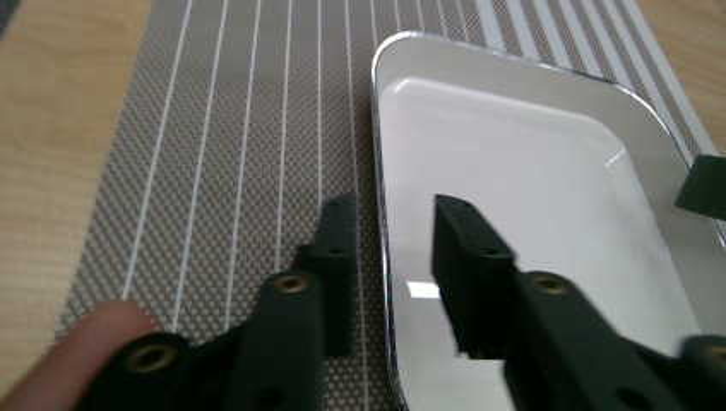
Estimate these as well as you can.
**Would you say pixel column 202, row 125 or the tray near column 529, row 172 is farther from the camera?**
It would be the tray near column 529, row 172.

